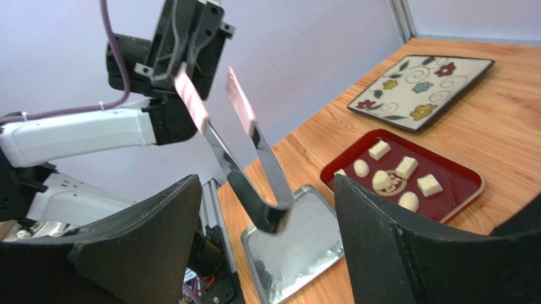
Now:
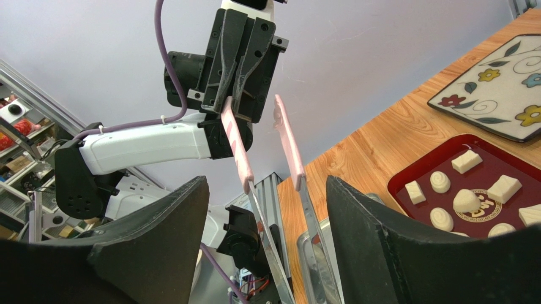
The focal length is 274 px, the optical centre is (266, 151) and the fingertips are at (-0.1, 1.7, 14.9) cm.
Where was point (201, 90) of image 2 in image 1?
[150, 66]
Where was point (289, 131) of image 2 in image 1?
[248, 98]
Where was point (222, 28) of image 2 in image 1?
[174, 6]
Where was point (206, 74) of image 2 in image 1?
[154, 51]
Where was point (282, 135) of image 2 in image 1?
[234, 102]
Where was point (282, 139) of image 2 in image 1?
[235, 106]
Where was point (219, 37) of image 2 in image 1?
[171, 14]
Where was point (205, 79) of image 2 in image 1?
[153, 55]
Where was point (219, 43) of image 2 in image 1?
[171, 19]
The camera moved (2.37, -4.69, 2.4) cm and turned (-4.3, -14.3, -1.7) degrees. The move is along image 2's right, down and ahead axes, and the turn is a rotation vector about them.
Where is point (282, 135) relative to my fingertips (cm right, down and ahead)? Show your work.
Same point in image 1: (234, 102)
Lens distortion: small
Corrected for the turn = (234, 102) rotated by (4.3, 14.3, 1.7) degrees = (305, 80)
Disparity in y = 80 - 135 = -55 px
Pixels from centre = 80 - 151 = -71 px
Depth = (focal length · move down - pixels from centre · move ahead) / disparity = (274 · (-4.69) - (-71) · 2.4) / (-55) = (-1285.06 - (-170.4)) / (-55) = -1114.66 / (-55) = 20.3 cm
Right of the camera = (x - centre x) · depth / focal length = (282 - 266) · 20.3 / 274 = 1.2 cm
Down from the camera = (y - centre y) · depth / focal length = (135 - 151) · 20.3 / 274 = -1.2 cm
Offset = (right, down, depth) - fingertips = (1.2, -1.2, 20.3) - (-0.1, 1.7, 14.9) = (1.3, -2.9, 5.4) cm
Would the fingertips close on that exact spot? no
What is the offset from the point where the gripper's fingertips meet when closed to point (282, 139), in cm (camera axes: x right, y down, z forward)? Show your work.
Same point in image 1: (235, 106)
Lens distortion: small
Corrected for the turn = (235, 106) rotated by (4.3, 14.3, 1.7) degrees = (306, 84)
Disparity in y = 84 - 139 = -55 px
Pixels from centre = 84 - 151 = -67 px
Depth = (focal length · move down - pixels from centre · move ahead) / disparity = (274 · (-4.69) - (-67) · 2.4) / (-55) = (-1285.06 - (-160.8)) / (-55) = -1124.26 / (-55) = 20.4 cm
Right of the camera = (x - centre x) · depth / focal length = (282 - 266) · 20.4 / 274 = 1.2 cm
Down from the camera = (y - centre y) · depth / focal length = (139 - 151) · 20.4 / 274 = -0.9 cm
Offset = (right, down, depth) - fingertips = (1.2, -0.9, 20.4) - (-0.1, 1.7, 14.9) = (1.3, -2.6, 5.5) cm
Would the fingertips close on that exact spot? no
